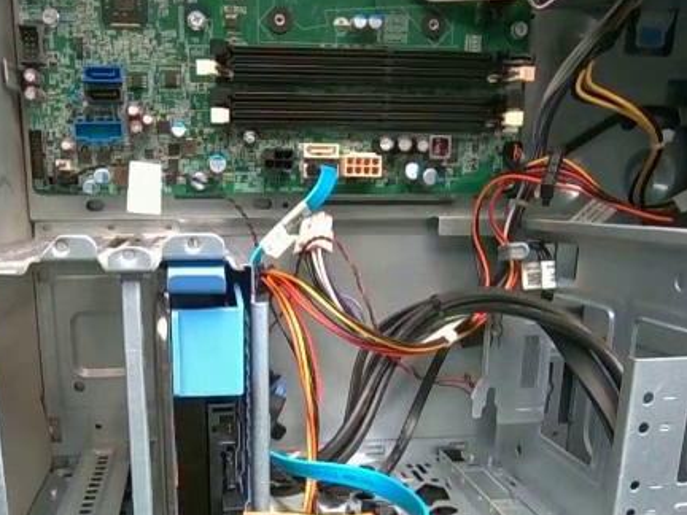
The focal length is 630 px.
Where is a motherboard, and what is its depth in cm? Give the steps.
Location: (245, 73)
Endpoints: (19, 77), (522, 77)
Span in the image = 522 − 19 = 503 px
Real span ≈ 23.4 cm
Distance = focal length × real span ÷ span in the image = 630 × 23.4 ÷ 503 = 29.3 cm
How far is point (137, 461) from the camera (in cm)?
19.3
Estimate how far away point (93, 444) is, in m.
0.341
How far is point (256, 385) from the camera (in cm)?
19.8
